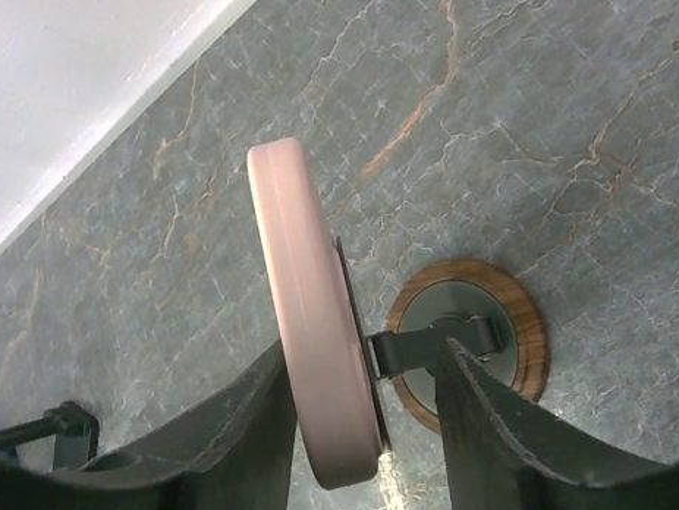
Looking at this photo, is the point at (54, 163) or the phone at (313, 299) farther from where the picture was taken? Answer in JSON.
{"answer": "point at (54, 163)"}
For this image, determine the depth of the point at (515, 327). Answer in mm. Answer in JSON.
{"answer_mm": 267}
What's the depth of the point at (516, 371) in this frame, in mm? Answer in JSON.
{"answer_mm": 265}
